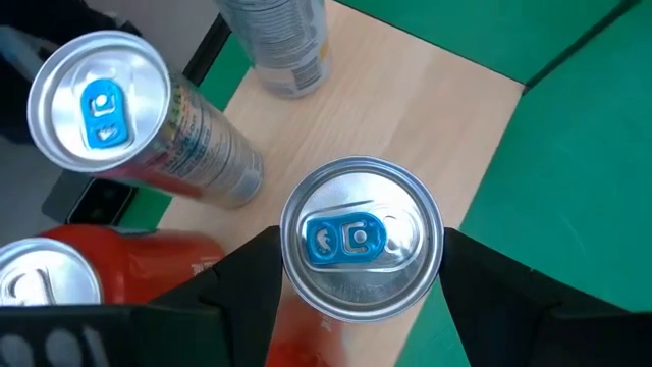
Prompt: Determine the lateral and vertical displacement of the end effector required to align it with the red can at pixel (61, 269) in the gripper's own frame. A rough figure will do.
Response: 10 cm left and 1 cm down should do it.

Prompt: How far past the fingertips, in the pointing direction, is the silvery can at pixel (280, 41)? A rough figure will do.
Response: About 10 cm, forward only.

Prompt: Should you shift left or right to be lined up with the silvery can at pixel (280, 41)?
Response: Easy: left.

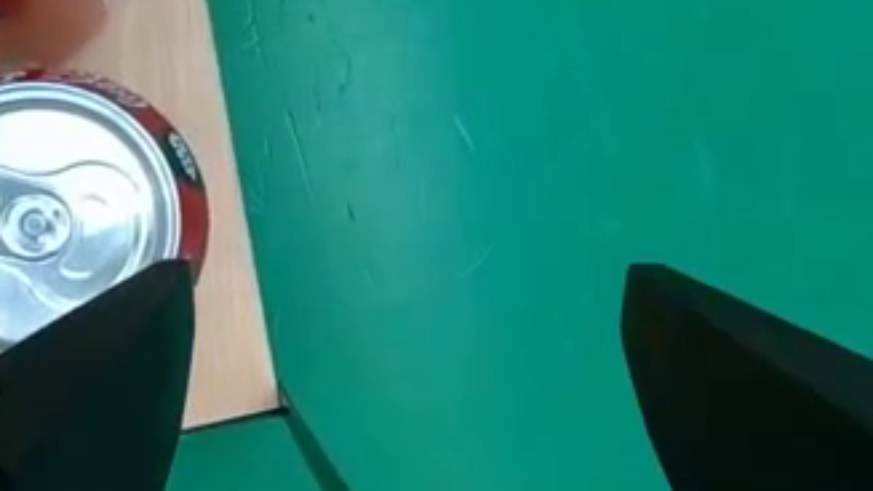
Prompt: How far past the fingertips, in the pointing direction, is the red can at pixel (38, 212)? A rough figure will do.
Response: About 5 cm, forward only.

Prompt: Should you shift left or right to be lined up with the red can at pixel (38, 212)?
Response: Easy: left.

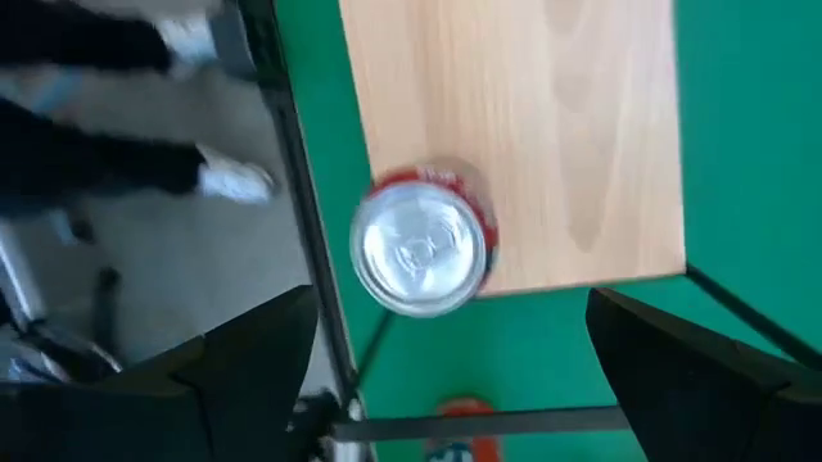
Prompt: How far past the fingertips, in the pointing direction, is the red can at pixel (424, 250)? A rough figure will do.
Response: About 6 cm, forward only.

